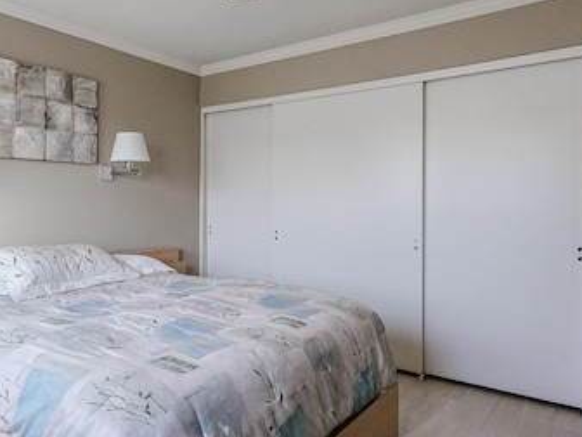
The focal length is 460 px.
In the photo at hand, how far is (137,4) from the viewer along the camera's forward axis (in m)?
2.88

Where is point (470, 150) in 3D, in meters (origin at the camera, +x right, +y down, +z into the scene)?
(1.17, -0.47, 3.19)

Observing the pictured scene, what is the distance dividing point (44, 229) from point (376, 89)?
8.54ft

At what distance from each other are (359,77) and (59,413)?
3033mm

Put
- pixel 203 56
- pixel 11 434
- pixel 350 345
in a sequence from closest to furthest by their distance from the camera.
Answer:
pixel 11 434
pixel 350 345
pixel 203 56

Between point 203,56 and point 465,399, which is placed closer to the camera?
point 465,399

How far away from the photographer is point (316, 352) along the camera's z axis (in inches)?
72.3

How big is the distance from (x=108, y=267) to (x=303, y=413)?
5.73ft

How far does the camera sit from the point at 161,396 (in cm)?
127

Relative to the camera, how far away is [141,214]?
378 cm

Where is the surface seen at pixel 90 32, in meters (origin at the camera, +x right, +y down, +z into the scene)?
(-1.52, -1.41, 3.28)

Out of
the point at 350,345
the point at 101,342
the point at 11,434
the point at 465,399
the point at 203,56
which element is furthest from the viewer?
the point at 203,56

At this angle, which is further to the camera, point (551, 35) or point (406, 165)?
point (406, 165)

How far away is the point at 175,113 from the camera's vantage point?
4.09m

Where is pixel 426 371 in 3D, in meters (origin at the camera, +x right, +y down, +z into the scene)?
(0.93, 1.07, 3.42)

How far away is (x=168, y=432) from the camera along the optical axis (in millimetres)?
1191

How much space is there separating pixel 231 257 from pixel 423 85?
2.22m

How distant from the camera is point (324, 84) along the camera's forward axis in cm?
368

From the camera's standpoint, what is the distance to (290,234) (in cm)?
391

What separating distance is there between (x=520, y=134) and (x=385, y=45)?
1.12 m

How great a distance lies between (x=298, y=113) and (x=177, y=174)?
1.25 m

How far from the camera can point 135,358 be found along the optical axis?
1.50 m
